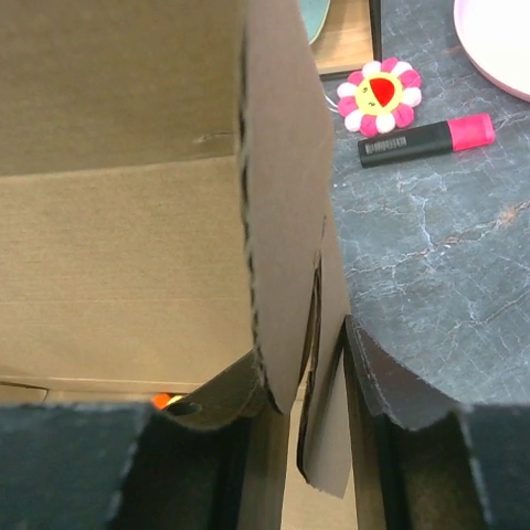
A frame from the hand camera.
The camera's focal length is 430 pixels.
If horizontal pixel positions are counted from the image's left edge, is the flower toy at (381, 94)'s value larger or smaller than the gripper's? Answer: Larger.
Relative to the gripper in the camera image, which side does the flower toy occupy, right or left? Answer: Right.
